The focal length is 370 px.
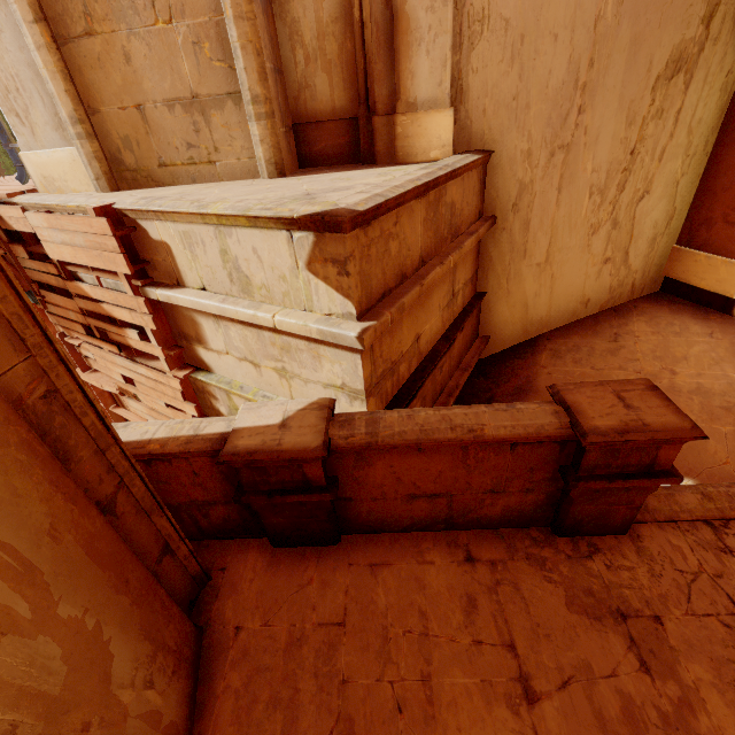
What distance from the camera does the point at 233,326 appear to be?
4164 millimetres

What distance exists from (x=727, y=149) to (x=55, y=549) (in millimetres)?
9263

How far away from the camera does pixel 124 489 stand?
216 centimetres

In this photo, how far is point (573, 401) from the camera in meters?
2.58

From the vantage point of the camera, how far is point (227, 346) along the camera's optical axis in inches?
175

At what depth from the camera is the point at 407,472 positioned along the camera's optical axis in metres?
2.71

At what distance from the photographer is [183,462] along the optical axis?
2.70 m

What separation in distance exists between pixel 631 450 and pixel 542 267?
4.85 m

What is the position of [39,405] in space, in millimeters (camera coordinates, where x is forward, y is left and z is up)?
(1677, 1496, -176)

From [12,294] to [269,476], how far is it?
1707 mm

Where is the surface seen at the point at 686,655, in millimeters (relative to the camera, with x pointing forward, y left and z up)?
(2324, -2016, -1819)

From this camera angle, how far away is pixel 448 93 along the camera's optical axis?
180 inches

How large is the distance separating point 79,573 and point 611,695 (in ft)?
9.75

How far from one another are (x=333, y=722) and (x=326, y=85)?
6596mm

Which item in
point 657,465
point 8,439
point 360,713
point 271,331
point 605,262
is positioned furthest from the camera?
point 605,262

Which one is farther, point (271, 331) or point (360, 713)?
point (271, 331)

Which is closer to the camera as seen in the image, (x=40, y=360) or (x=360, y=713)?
(x=40, y=360)

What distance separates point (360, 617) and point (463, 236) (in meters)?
4.46

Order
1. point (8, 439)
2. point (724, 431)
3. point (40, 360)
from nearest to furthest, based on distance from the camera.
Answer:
point (8, 439) → point (40, 360) → point (724, 431)

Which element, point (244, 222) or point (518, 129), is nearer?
point (244, 222)

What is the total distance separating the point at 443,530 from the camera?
3.13 metres

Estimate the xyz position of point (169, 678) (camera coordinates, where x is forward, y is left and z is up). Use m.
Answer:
(2.10, 1.13, -1.77)

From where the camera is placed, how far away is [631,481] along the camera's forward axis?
2508 mm
